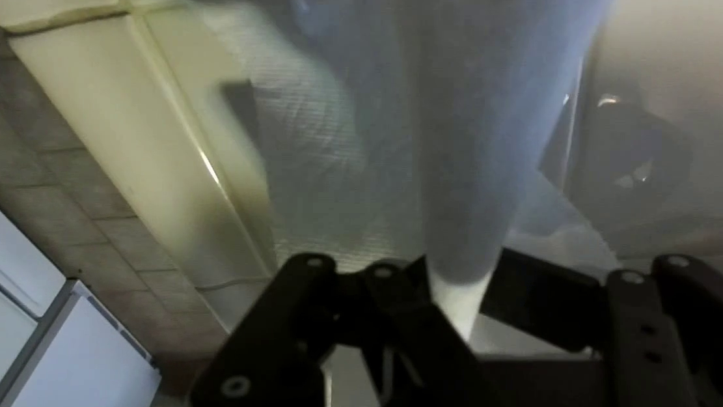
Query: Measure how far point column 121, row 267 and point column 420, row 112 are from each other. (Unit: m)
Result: 1.924
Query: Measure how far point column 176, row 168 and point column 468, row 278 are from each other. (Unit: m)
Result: 0.141
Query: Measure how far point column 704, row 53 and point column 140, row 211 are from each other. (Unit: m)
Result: 0.246
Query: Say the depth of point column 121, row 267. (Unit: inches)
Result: 72.1
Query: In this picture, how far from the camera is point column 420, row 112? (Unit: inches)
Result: 6.7
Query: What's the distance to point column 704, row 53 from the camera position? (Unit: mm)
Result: 156
